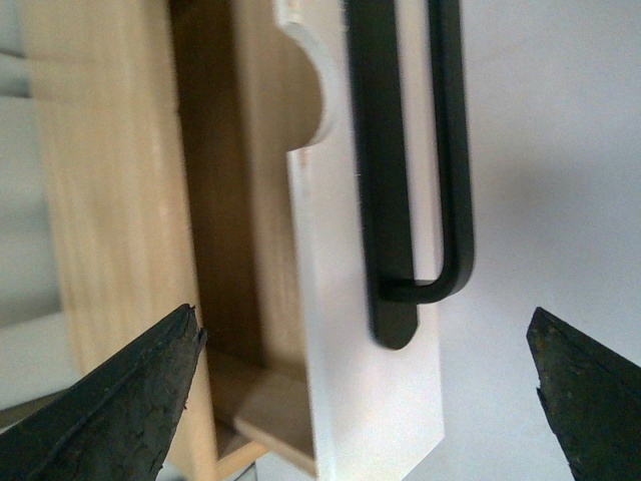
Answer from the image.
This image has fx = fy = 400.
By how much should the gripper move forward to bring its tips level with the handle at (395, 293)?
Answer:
~38 millimetres
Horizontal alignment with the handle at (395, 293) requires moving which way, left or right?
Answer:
right
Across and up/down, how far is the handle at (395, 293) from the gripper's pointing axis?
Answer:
17 millimetres right, 20 millimetres down
